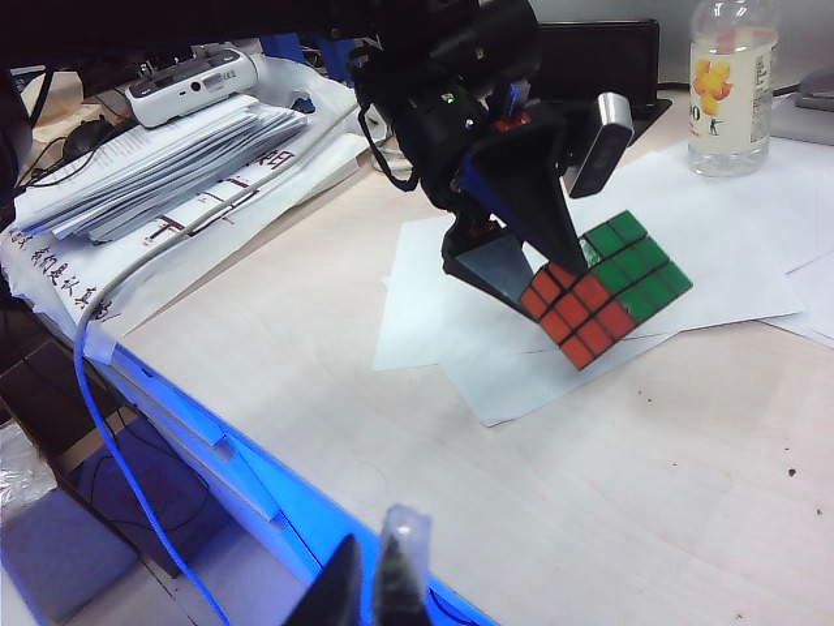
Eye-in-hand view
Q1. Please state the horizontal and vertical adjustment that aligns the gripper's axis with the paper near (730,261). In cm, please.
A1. It's 23.0 cm right and 11.9 cm down.

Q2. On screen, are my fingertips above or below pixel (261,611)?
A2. The fingertips appear above pixel (261,611) in the photo.

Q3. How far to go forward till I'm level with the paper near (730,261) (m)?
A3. 0.340 m forward.

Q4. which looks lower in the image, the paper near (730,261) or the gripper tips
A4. In the image, the gripper tips appear lower than the paper near (730,261).

